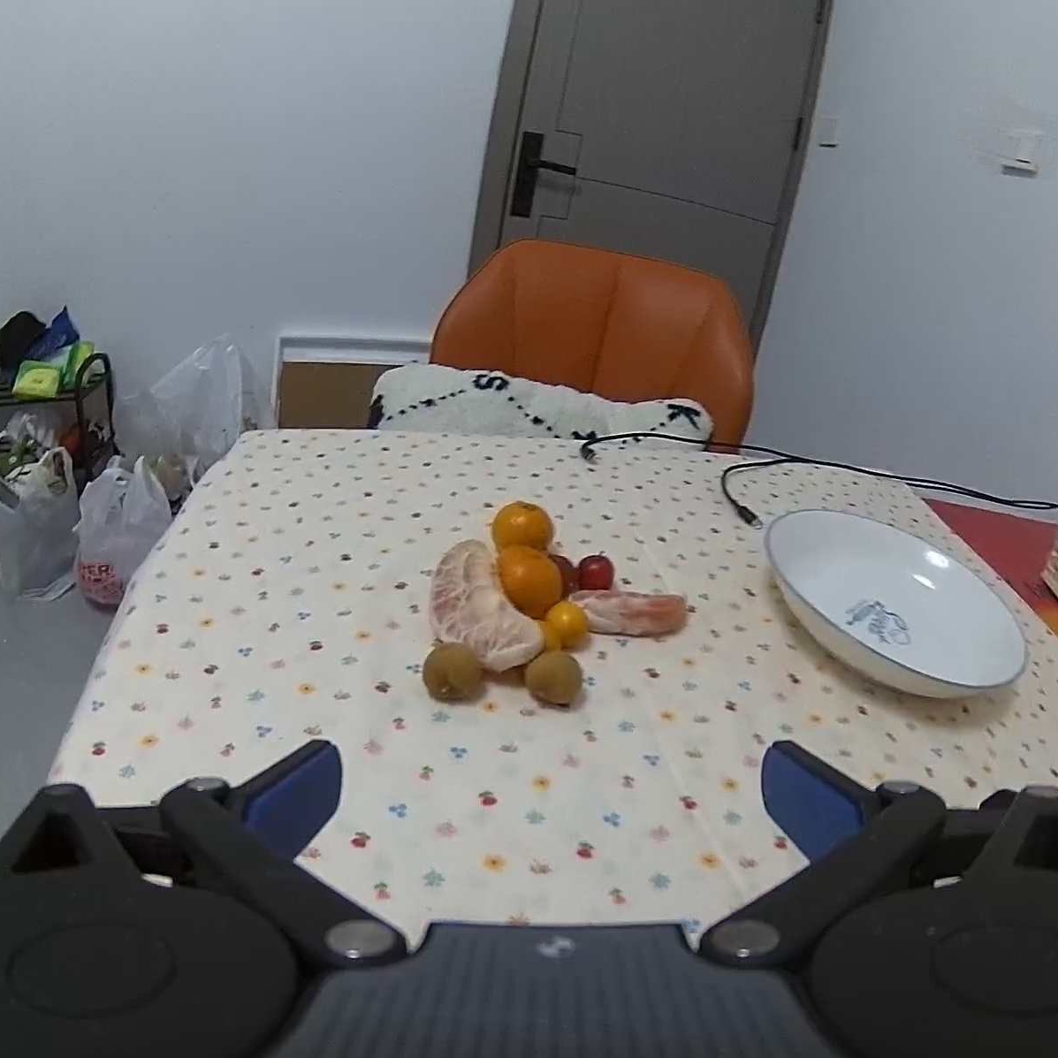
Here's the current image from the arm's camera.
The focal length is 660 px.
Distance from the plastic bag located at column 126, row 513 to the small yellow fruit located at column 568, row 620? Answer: Roughly 1.268 meters in a straight line.
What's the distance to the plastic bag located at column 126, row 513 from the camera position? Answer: Maybe 1.192 meters.
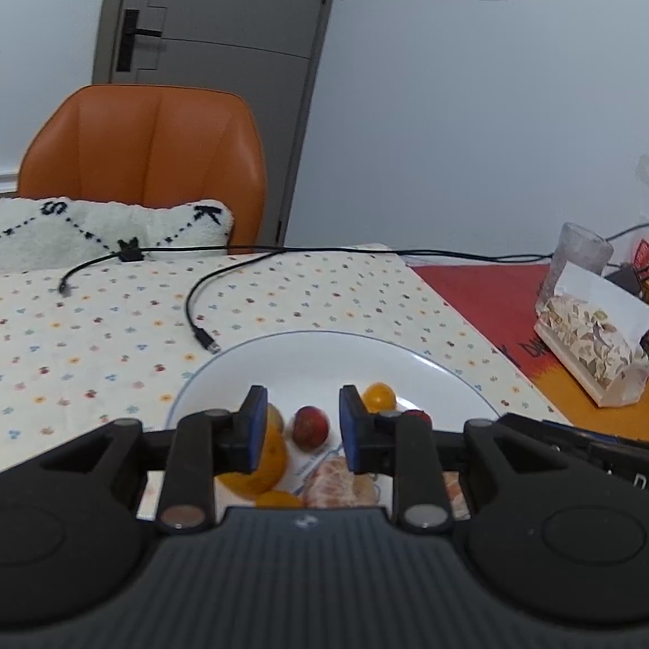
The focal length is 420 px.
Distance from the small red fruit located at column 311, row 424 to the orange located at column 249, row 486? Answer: Roughly 0.056 meters in a straight line.
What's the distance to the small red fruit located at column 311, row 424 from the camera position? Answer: Maybe 0.228 meters.
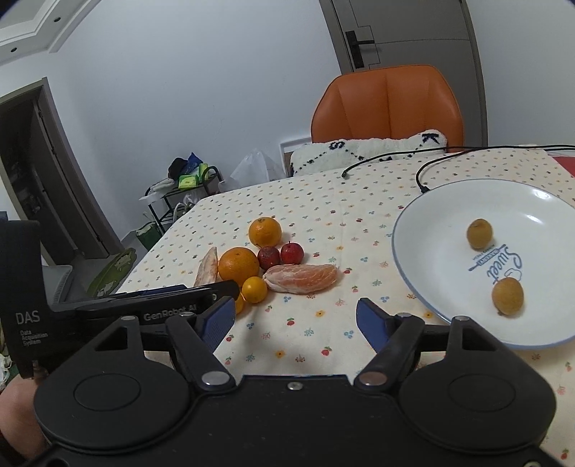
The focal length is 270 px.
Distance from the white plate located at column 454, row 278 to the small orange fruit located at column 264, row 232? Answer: Roughly 0.202 meters in a straight line.
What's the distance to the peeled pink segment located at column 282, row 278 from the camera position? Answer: Maybe 0.236 meters.
